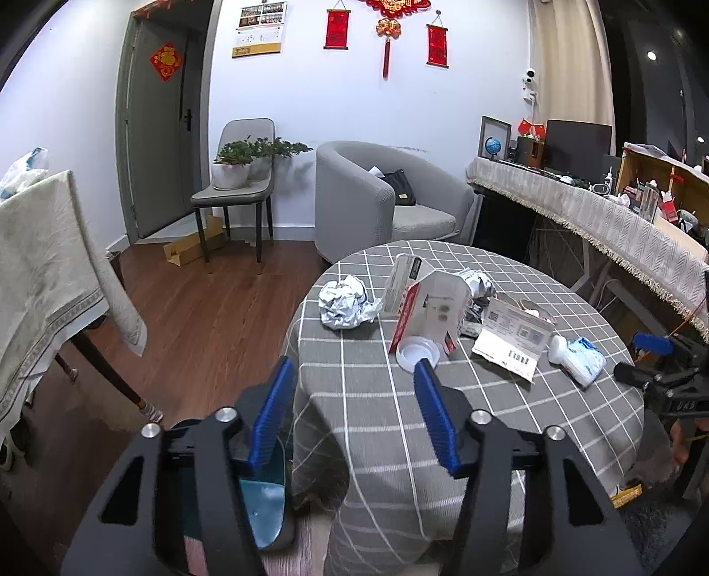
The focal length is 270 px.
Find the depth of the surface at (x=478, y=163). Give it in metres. Around 1.477m.
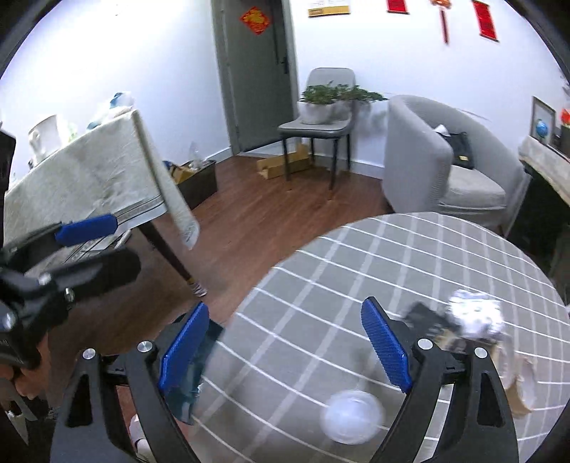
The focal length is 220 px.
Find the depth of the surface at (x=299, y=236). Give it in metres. Around 1.078m.
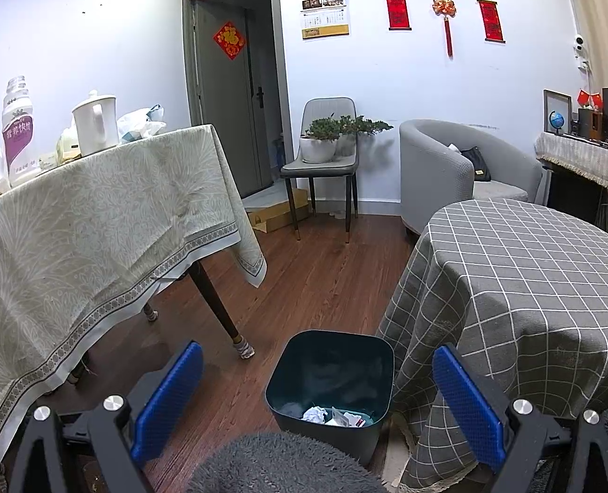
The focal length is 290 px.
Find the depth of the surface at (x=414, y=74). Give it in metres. Around 1.496m.
